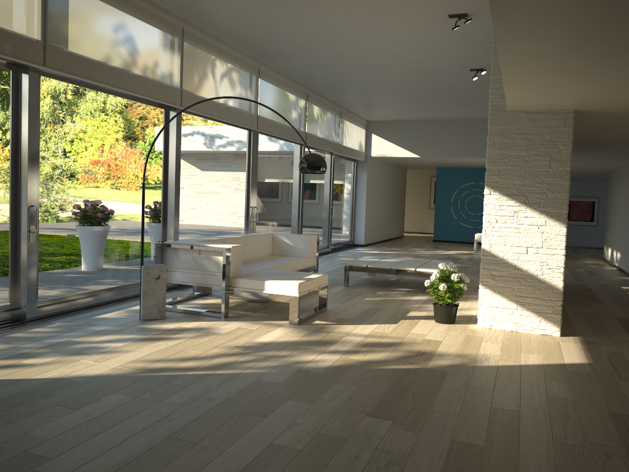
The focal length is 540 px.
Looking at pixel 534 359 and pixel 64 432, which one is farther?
pixel 534 359

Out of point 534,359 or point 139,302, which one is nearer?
point 534,359

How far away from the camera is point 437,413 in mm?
2897

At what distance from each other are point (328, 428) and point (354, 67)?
20.5 ft

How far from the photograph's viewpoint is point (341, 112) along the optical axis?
1136cm

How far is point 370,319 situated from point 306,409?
234 centimetres

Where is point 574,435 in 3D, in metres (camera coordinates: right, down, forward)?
(1.28, 1.02, 2.68)

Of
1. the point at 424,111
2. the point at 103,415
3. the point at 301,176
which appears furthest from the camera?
the point at 424,111

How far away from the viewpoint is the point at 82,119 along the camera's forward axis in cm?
500

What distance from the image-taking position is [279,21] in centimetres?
601

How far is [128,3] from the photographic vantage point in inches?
207

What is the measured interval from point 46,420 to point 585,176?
1408cm

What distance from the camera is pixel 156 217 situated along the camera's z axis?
20.0 ft

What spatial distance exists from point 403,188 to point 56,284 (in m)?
13.6

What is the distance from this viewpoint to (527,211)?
15.7ft

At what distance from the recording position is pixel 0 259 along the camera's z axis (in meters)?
4.40

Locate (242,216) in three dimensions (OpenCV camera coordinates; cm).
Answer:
(-102, -18, 777)

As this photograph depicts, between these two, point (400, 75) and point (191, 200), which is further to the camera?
point (400, 75)

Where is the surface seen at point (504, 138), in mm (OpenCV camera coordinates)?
(1688, -802, 4835)

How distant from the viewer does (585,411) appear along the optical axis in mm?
3005

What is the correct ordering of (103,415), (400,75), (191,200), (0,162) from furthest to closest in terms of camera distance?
(400,75) → (191,200) → (0,162) → (103,415)

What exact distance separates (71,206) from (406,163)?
36.4 ft

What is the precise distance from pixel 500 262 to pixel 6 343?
4.03 meters
